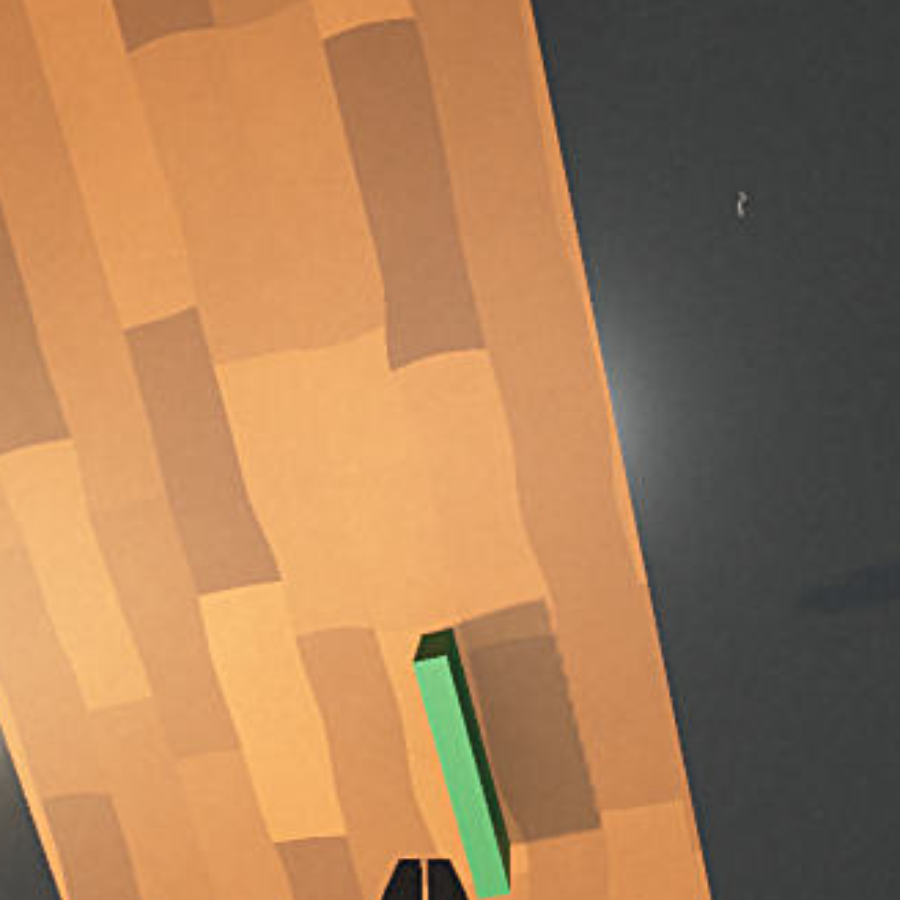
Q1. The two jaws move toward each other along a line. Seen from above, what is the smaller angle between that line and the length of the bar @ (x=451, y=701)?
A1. roughly 75 deg

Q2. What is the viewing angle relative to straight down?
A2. roughly 8 deg

